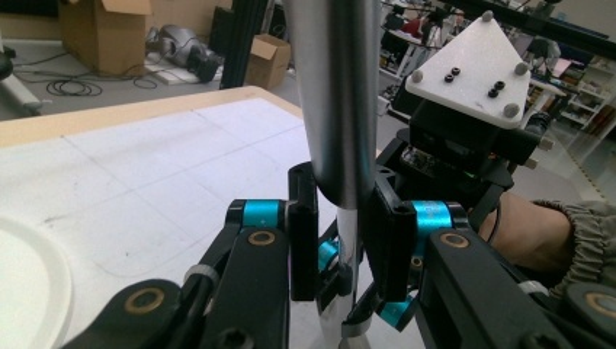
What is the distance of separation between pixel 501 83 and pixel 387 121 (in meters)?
3.025

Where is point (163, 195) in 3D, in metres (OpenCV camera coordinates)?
(-0.162, 0.024, 0.352)

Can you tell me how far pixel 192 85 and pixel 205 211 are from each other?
2196 millimetres

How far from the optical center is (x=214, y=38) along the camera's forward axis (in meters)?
3.141

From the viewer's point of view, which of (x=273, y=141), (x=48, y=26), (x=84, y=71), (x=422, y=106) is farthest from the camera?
(x=48, y=26)

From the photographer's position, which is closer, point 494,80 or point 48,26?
point 494,80

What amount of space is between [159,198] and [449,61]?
31.0cm

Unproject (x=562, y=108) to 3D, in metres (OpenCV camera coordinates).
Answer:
(4.308, -1.113, 5.289)

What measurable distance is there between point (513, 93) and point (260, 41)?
2.677 m

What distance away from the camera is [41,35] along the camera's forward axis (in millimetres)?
2125

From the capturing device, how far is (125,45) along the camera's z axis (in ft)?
6.450

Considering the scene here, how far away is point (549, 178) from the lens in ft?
10.691

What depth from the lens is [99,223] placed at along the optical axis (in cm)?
29.4

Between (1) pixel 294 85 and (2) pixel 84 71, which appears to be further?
(1) pixel 294 85

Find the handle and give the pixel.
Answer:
[340,102]

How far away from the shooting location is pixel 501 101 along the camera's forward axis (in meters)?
0.151

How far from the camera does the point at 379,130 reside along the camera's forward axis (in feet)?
9.082

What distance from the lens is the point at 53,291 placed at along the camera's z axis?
22.3cm
